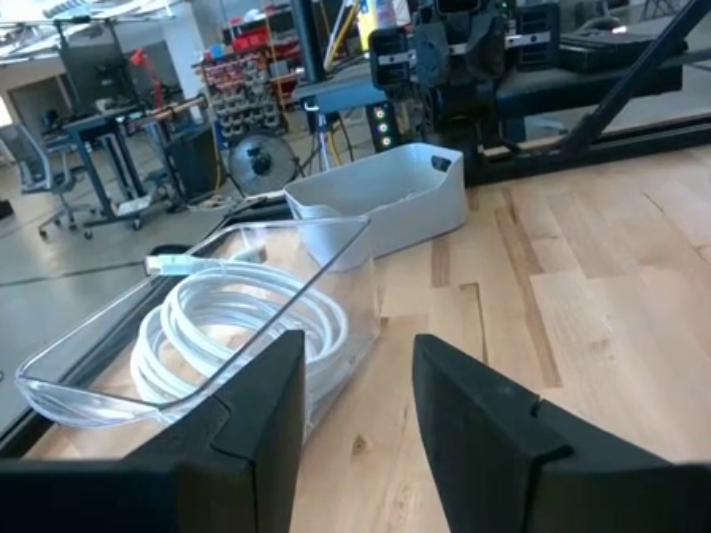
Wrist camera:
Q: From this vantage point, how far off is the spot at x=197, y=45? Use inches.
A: 144.6 inches
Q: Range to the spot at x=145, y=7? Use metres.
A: 3.650 metres
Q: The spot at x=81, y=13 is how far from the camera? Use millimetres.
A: 3718 millimetres
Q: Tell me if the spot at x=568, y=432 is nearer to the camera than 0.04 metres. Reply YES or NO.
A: NO
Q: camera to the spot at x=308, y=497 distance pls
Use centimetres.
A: 25.9 centimetres
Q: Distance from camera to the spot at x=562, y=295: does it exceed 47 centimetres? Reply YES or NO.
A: NO
